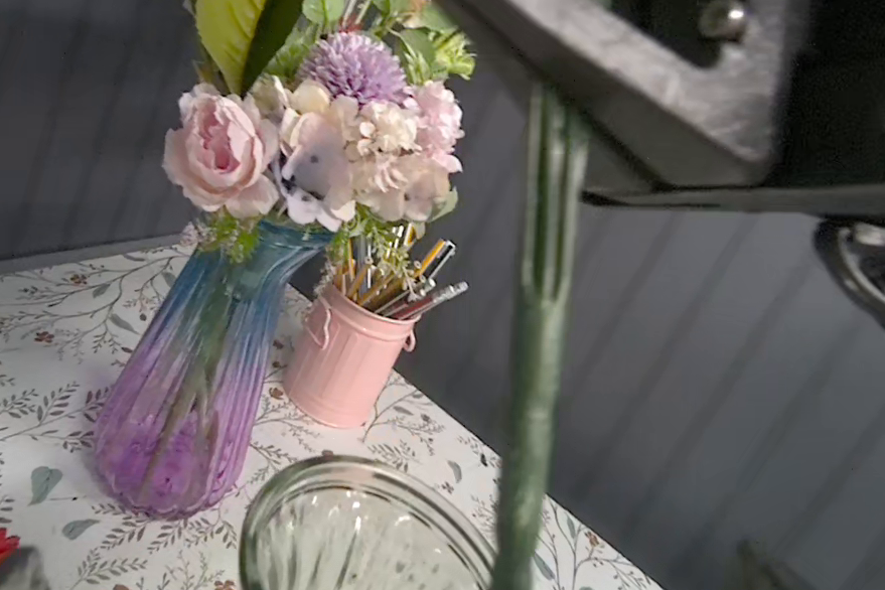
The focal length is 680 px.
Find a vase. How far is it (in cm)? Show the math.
Location: (183, 402)
Opposite edges: (141, 338), (264, 384)
Span in the image = sqrt((264 - 141)^2 + (384 - 338)^2) = 131 px
Physical span: about 8.5 cm
Depth = focal length * physical span / span in the image = 680 * 8.5 / 131 = 44.1 cm
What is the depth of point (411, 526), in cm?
25.2
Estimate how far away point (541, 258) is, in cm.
12.1
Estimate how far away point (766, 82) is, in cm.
11.6
